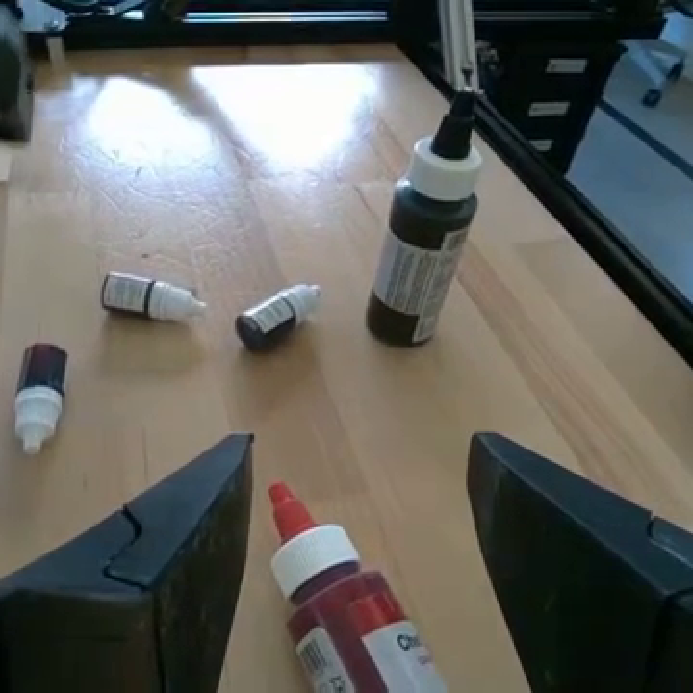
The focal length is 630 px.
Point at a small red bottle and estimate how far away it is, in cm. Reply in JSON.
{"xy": [364, 655], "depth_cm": 17.2}
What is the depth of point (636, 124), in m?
2.165
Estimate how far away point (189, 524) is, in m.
0.071
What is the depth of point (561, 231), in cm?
38.1
